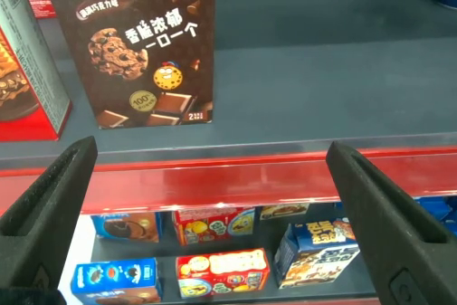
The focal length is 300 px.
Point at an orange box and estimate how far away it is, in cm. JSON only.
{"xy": [221, 272], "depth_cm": 44.9}
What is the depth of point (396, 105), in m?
0.24
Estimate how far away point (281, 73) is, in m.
0.27
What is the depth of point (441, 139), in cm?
21.6
